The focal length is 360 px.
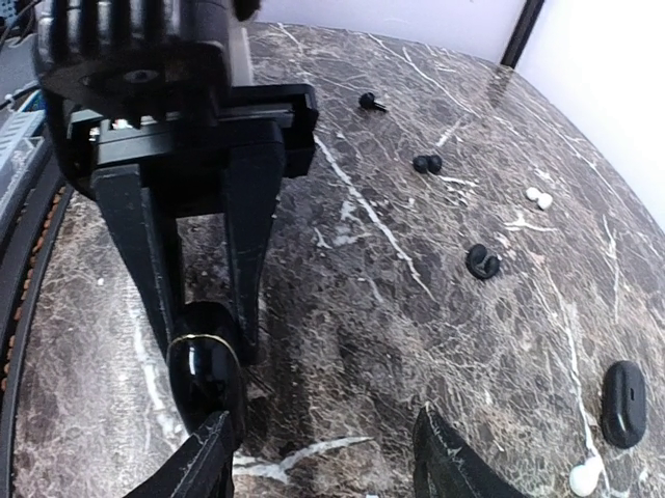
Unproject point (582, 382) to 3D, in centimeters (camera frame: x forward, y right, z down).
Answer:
(19.0, 18.1, 9.2)

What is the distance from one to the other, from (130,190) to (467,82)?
0.54 m

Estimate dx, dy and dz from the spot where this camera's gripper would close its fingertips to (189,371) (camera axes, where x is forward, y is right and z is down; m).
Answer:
(0.000, -0.039, -0.017)

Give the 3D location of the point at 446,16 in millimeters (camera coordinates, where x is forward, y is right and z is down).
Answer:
(589, 253, -478)

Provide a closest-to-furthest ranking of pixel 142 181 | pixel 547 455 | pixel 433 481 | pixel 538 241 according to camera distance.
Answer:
pixel 433 481 < pixel 142 181 < pixel 547 455 < pixel 538 241

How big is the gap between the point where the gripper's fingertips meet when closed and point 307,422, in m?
0.07

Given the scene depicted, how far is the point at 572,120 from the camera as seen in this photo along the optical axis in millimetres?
538

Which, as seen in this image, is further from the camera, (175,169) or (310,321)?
(310,321)

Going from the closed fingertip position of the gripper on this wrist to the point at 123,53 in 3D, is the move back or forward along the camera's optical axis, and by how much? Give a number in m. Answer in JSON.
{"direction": "back", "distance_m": 0.052}

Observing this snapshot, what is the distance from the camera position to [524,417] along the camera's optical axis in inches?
6.73

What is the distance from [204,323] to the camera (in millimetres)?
105

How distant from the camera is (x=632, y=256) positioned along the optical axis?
0.30 meters

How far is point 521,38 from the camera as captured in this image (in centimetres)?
61.4

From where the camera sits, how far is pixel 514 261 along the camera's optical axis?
250 mm

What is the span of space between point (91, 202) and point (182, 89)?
199 millimetres

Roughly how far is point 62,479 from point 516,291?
0.30 metres

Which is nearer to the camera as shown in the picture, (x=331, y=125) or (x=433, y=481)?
(x=433, y=481)

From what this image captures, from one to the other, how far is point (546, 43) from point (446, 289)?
69.9 centimetres

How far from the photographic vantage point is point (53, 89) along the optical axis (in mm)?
48

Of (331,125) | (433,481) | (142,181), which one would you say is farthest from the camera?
(331,125)

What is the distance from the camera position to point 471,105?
42.6 cm

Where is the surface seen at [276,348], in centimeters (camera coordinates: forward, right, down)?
(17.8, -2.3, 5.0)

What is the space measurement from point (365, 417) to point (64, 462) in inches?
5.91

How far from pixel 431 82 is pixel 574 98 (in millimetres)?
344

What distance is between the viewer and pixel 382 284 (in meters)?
0.21

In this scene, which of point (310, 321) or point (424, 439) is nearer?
point (424, 439)

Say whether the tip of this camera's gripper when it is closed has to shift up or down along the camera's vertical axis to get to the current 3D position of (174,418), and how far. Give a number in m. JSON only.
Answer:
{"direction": "down", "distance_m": 0.027}
